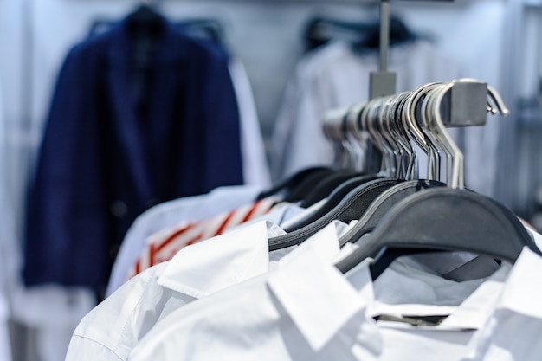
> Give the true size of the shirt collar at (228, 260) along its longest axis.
My estimate is 202 millimeters.
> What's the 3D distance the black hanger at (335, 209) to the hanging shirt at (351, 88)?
About 1220 millimeters apart.
